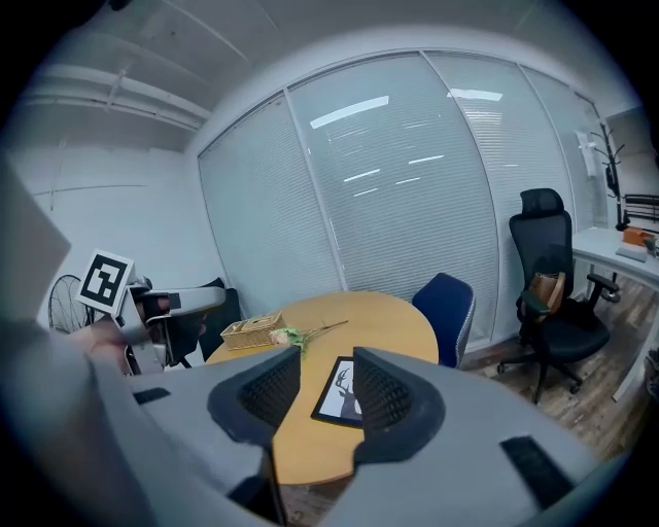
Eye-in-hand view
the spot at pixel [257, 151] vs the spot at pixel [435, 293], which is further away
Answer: It's the spot at pixel [257, 151].
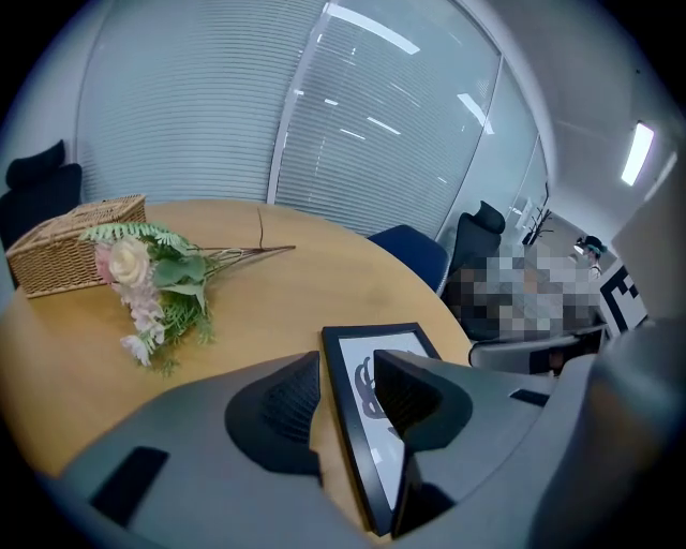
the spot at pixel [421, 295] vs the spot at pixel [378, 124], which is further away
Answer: It's the spot at pixel [378, 124].
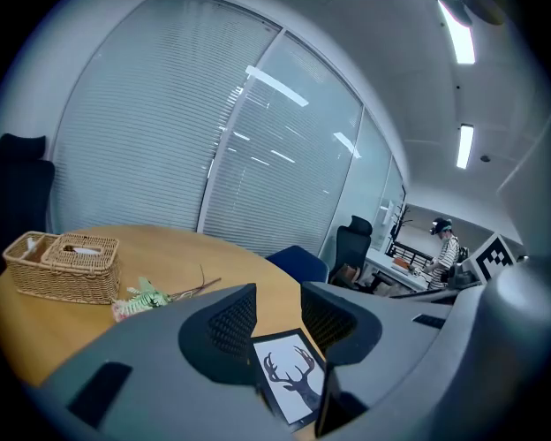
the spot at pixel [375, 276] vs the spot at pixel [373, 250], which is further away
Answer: It's the spot at pixel [373, 250].
